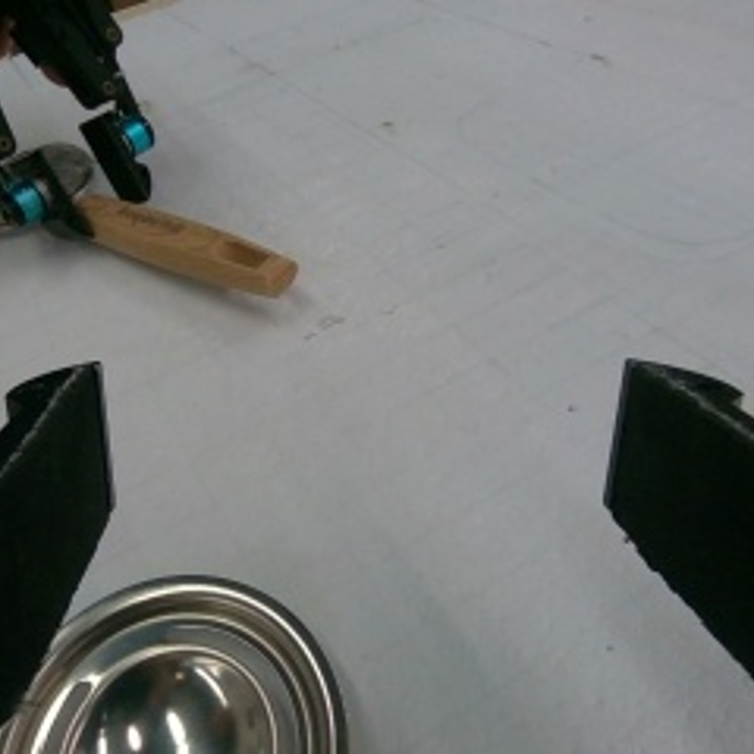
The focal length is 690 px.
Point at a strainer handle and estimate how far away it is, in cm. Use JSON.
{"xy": [186, 243], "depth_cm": 25.5}
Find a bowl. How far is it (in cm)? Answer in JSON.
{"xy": [174, 673], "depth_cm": 14.7}
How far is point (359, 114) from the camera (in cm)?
34.8
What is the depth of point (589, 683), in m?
0.141
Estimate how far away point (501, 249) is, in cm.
25.0
